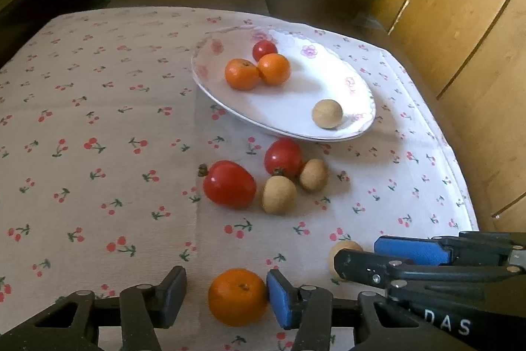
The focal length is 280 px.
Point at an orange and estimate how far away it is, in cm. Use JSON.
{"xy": [237, 296], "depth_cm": 13.5}
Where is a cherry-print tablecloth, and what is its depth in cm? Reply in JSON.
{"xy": [61, 167], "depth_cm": 18.4}
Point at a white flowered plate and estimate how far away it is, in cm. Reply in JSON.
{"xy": [358, 83], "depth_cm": 25.2}
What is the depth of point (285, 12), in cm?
93.2
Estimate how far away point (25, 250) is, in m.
0.152
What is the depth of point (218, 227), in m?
0.188
